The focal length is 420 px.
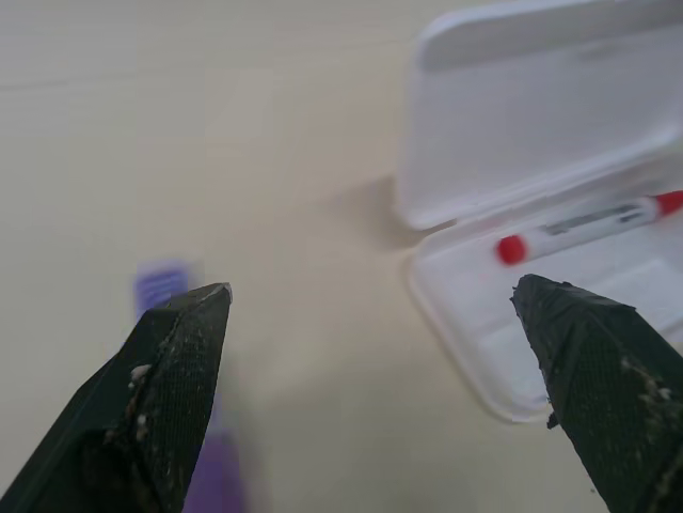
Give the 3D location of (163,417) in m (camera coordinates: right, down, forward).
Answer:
(-0.028, 0.025, 0.065)

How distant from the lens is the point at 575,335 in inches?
3.03

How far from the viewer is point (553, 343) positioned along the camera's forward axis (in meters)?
0.085

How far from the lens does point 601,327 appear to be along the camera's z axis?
0.070 metres

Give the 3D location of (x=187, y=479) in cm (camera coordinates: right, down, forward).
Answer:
(-2.7, 3.9, 7.3)

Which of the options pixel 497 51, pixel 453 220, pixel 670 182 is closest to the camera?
pixel 497 51

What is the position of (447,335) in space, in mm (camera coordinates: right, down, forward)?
(46, 33, 182)

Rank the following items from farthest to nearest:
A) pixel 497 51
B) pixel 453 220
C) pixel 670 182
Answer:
pixel 670 182 > pixel 453 220 > pixel 497 51

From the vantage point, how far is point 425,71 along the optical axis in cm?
14.4

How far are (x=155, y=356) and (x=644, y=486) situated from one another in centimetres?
7.7

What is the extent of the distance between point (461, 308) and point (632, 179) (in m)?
0.153

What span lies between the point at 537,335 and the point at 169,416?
0.244ft

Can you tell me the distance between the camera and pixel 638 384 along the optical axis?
0.205 ft

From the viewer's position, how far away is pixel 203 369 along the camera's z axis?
8.2 cm

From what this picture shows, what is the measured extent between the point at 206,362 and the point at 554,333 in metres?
0.070

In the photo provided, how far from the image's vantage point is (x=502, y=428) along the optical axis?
0.155 metres

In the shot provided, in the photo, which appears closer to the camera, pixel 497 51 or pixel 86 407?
pixel 86 407

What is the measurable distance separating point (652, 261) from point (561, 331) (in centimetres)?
18.4

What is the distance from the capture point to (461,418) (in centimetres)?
15.8

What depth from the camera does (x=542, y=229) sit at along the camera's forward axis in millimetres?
212

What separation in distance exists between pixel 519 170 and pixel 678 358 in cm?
15.9

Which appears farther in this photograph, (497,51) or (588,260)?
(588,260)

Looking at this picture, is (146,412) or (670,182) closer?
(146,412)
